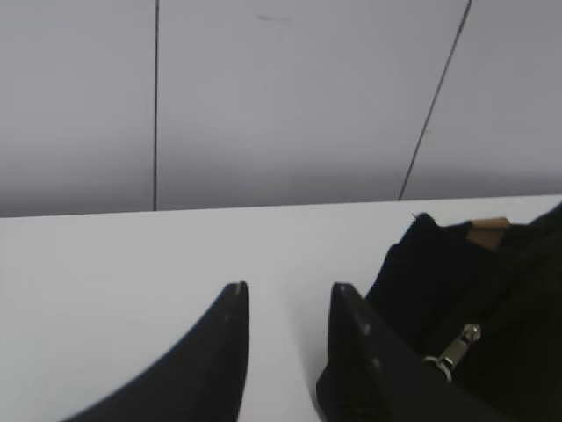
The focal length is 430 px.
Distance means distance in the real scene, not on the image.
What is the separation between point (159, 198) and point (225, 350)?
481 millimetres

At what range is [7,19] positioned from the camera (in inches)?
15.25

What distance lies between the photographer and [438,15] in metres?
0.521

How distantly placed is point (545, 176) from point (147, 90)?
657 mm

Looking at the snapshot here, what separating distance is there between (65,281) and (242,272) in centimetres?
14.7

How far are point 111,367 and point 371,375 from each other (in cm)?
27.0

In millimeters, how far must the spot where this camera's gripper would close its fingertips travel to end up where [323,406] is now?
198

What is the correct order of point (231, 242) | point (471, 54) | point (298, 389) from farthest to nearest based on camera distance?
1. point (471, 54)
2. point (231, 242)
3. point (298, 389)

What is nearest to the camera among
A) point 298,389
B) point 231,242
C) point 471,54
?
point 298,389

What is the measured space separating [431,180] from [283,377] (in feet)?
1.495

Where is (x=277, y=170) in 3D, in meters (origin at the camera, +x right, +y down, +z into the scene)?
(-0.007, -0.038, 0.574)

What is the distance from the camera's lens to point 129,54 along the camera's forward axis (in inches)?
17.26

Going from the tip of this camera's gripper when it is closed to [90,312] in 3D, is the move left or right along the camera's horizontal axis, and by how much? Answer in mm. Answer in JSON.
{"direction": "left", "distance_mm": 151}

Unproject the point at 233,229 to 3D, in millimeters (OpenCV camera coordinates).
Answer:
(-52, 31, 445)

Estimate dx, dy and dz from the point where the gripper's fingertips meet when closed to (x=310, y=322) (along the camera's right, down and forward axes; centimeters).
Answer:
(2.0, 6.8, 23.2)

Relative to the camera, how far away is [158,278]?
1.226ft

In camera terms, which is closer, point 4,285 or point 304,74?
point 4,285

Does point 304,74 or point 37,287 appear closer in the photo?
point 37,287

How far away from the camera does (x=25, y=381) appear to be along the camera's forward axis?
0.915ft

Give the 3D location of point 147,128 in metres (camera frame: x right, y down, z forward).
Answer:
(-0.152, -0.079, 0.486)

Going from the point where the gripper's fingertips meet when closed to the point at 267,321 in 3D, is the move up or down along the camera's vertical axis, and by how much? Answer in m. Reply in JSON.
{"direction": "down", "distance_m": 0.066}

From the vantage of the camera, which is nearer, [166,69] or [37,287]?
[37,287]

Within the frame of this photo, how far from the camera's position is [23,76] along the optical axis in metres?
0.416

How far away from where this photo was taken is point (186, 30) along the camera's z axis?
1.461ft

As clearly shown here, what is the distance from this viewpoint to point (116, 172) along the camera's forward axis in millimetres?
502

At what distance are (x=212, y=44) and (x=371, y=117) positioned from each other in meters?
0.229

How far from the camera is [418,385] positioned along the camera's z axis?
0.072 metres
